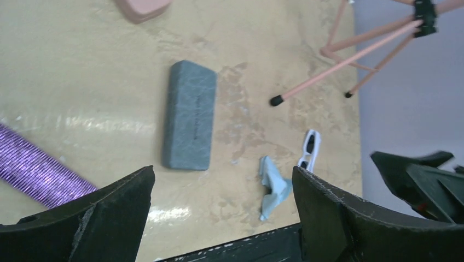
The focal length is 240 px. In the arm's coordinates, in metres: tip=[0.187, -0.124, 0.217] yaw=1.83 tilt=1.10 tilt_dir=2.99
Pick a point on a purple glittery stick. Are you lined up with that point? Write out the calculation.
Purple glittery stick: at (33, 171)
Spot straight below the gripper: (128, 165)
Gap right in the picture ≈ -0.096 m
Gap up in the picture ≈ -0.004 m
Picture right, in the arm's axes = (cos(yaw), sin(yaw)) = (cos(1.83), sin(1.83)) = (-0.256, 0.967)
Picture up, in the arm's axes = (-sin(yaw), cos(yaw)) = (-0.967, -0.256)
Move = gap right * picture right + gap up * picture up = -0.096 * (-0.256, 0.967) + (-0.004) * (-0.967, -0.256) = (0.028, -0.092) m
New position = tip + move = (0.187, -0.124) + (0.028, -0.092) = (0.215, -0.216) m
Distance to move = sqrt(0.028^2 + (-0.092)^2) = 0.096 m
Lined up (within 0.02 m)? 0.096 >= 0.02, so no
